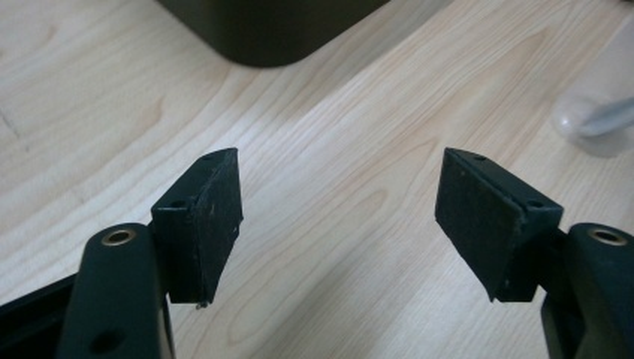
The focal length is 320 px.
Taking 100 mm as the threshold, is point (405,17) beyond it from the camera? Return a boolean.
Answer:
True
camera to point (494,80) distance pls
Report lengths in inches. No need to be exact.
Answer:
9 in.
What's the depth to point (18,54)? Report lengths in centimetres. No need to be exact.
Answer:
20 cm.
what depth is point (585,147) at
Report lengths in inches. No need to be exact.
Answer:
8 in.
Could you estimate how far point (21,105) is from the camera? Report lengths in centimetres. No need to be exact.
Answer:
18 cm.
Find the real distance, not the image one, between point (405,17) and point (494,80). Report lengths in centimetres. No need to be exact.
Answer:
8 cm.
